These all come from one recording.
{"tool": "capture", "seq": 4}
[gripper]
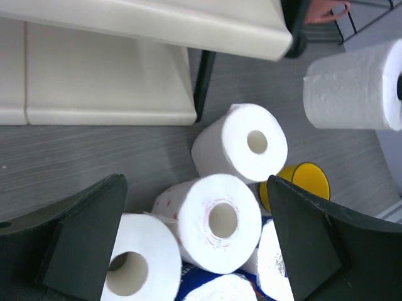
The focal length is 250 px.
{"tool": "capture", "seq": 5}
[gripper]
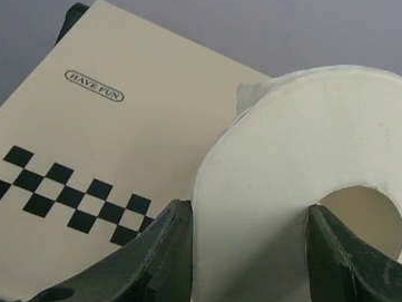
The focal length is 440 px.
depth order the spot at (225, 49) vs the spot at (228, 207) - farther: the spot at (225, 49)
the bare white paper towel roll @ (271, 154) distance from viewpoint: 5 inches
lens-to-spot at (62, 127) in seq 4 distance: 13 inches
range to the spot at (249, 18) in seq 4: 8 inches
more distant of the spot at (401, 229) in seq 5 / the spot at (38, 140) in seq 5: the spot at (38, 140) in seq 5
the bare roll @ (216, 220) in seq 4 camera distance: 11 inches
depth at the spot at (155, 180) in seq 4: 15 inches
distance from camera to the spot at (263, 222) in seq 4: 12 inches
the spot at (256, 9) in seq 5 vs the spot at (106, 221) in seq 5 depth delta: 10 inches
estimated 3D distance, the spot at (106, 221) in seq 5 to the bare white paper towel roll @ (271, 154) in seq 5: 6 inches
